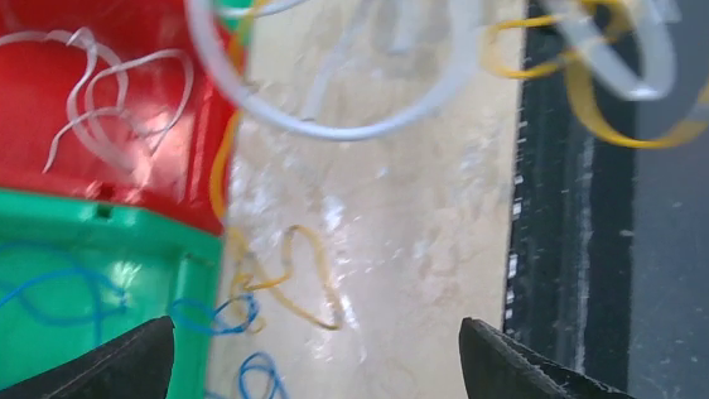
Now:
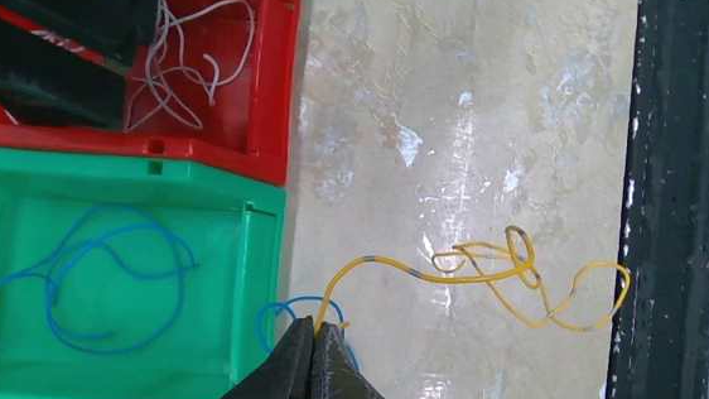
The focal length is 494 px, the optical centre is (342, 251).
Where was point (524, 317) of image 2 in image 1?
[427, 372]
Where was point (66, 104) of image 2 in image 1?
moved
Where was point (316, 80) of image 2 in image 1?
[249, 143]
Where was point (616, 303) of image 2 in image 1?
hidden
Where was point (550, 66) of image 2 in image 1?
[452, 153]
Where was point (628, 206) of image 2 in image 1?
[511, 276]
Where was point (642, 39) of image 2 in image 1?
[523, 140]
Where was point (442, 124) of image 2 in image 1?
[362, 194]
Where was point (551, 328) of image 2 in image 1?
[449, 382]
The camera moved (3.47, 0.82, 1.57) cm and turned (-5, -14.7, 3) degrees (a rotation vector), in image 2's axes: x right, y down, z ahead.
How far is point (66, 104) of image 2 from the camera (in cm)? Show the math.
In image 1: it moved, so can't triangulate
Estimated depth ≈ 18.3 cm
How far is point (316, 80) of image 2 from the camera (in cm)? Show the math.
In image 1: (249, 143)
Lens distortion: small
With the camera's turn undone = (249, 143) rotated by (5, 14.7, -3) degrees = (370, 101)
Disparity in x = 370 - 316 = 54 px
Pixels from centre = 370 - 342 = 28 px
Depth = (focal length · move right - pixels from centre · move ahead) / disparity = (494 · 3.47 - 28 · 1.57) / 54 = (1714.18 - 43.96) / 54 = 1670.22 / 54 = 30.9 cm
